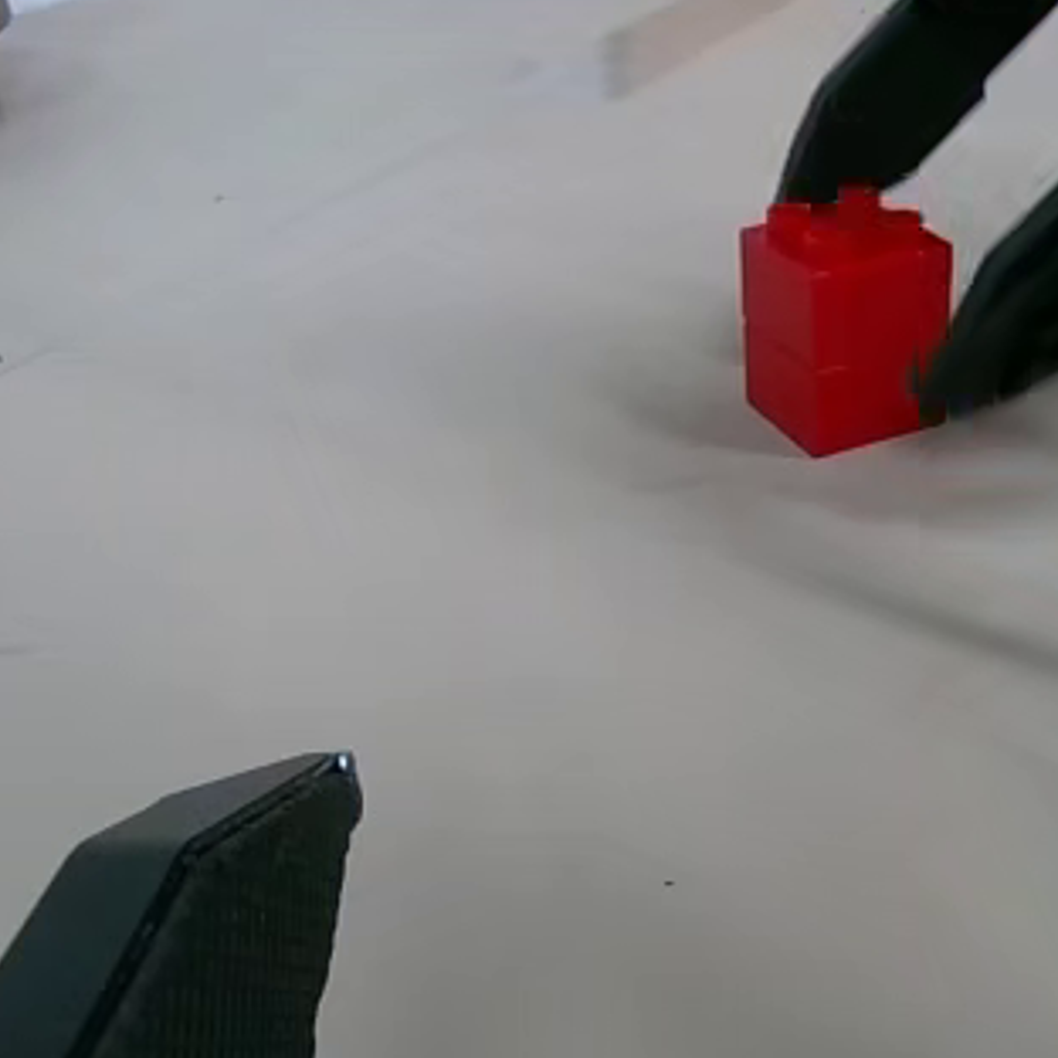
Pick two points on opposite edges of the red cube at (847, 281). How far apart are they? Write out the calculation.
True span ≈ 5.1 cm
Edge pixels: (847, 188), (847, 449)
Span in the image = 449 - 188 = 261 px
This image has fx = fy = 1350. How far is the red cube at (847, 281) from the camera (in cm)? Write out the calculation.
Distance from the camera = focal length · true span / span in the image = 1350 · 5.1 / 261 = 26.4 cm
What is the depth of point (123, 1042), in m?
0.064
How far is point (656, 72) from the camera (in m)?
0.541
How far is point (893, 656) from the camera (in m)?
0.211
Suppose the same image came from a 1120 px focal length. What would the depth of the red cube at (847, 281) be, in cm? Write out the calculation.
Distance from the camera = focal length · true span / span in the image = 1120 · 5.1 / 261 = 21.9 cm
